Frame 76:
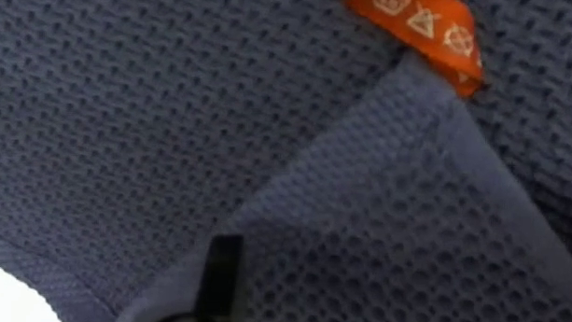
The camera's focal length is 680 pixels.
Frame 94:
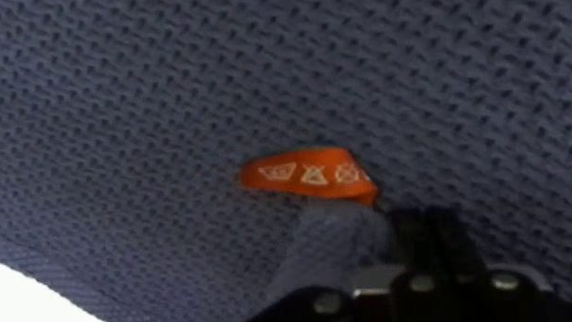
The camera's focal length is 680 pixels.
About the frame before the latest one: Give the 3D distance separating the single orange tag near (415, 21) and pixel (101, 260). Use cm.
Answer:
14.0 centimeters
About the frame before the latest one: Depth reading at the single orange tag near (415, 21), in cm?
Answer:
14.7 centimeters
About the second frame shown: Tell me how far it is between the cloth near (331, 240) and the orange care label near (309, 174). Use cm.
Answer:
1.8 centimeters
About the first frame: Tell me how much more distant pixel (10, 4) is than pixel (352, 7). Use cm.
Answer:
3.7 centimeters
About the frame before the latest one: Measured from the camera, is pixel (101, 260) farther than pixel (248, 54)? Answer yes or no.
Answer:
yes
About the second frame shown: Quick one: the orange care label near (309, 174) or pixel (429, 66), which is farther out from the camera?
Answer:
the orange care label near (309, 174)
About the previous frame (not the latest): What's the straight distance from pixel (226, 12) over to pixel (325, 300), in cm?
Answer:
7.7 centimeters
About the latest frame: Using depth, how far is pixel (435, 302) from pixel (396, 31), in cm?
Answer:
6.6 centimeters
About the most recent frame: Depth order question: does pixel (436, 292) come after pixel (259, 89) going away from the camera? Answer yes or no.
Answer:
no
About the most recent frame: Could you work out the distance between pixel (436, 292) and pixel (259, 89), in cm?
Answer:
7.7 centimeters
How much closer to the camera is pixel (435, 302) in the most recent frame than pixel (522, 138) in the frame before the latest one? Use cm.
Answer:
4.1 centimeters
